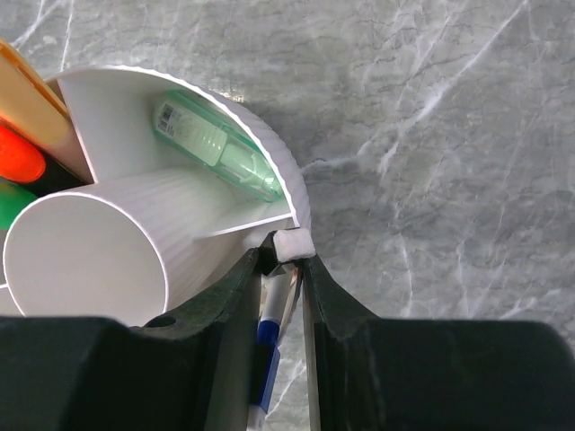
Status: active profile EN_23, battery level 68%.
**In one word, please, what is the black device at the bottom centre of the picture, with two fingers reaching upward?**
Gripper.

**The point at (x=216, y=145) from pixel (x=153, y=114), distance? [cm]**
approximately 3.5 centimeters

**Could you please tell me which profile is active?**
The active profile is EN_23.

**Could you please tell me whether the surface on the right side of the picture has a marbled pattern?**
Yes, it has a marbled pattern.

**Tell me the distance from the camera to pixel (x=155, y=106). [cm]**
approximately 17.0 centimeters

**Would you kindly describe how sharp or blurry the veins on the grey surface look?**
Reasonably sharp and clear.

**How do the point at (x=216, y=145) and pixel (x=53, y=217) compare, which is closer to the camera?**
pixel (x=53, y=217)

